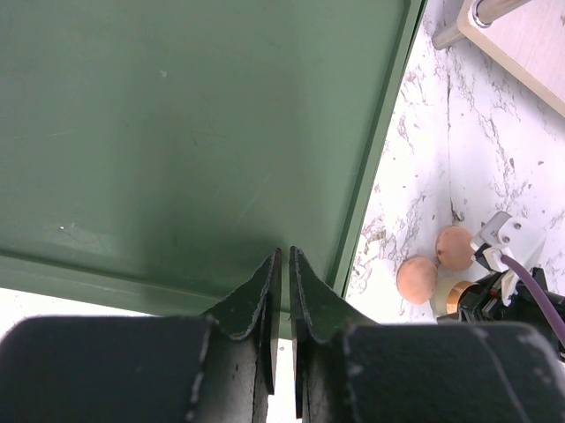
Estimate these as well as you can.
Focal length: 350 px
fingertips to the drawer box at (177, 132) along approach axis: 3.0 cm
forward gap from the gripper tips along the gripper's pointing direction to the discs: 12.9 cm
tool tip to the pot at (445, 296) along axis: 11.9 cm
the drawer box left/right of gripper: Left
